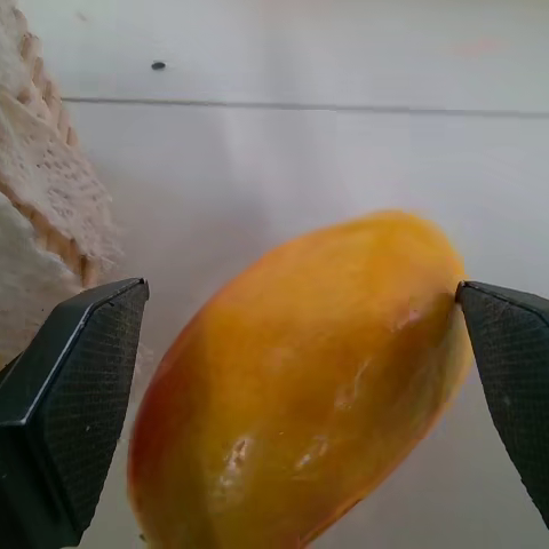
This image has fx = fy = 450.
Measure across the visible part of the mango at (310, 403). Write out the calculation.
Physical span ≈ 5.1 cm
Endpoints: (209, 302), (385, 478)
Apparent span = √((385 - 209)² + (478 - 302)²) = 249 px
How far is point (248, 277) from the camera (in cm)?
10.5
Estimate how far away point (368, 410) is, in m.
0.08
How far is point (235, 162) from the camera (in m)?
0.20
